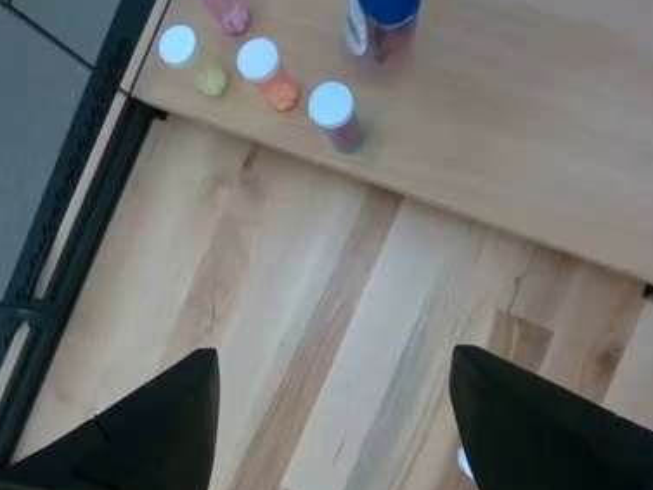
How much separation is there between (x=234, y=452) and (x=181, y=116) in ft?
0.861

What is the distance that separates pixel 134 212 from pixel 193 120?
3.95 inches

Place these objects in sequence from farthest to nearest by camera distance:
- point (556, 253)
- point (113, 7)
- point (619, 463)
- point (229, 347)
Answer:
point (113, 7), point (229, 347), point (556, 253), point (619, 463)

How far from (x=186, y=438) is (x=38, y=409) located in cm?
45.8

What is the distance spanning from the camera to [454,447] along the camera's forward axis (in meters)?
0.390

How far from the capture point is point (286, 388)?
0.420 meters

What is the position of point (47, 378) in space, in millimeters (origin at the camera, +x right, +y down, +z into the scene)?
(-242, 115, 462)

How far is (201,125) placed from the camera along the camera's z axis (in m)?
0.470

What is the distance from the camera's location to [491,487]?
0.297 ft

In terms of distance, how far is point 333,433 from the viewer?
16.04 inches

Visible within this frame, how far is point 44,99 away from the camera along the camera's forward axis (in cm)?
155.0

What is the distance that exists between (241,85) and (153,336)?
211 millimetres

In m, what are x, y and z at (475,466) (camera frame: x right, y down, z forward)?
(0.025, 0.038, 0.095)

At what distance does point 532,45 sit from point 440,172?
100 mm

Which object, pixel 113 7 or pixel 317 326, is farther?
pixel 113 7

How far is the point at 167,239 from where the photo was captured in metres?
0.460

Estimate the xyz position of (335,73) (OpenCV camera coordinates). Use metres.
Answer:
(0.005, -0.121, 0.405)

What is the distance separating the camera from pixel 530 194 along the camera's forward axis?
14.34 inches

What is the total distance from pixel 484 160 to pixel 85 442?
34.4 centimetres

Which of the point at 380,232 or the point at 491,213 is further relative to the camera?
the point at 380,232

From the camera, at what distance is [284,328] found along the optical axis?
0.428 m

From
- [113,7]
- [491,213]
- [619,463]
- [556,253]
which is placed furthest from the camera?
[113,7]

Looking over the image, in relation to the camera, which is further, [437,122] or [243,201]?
[243,201]
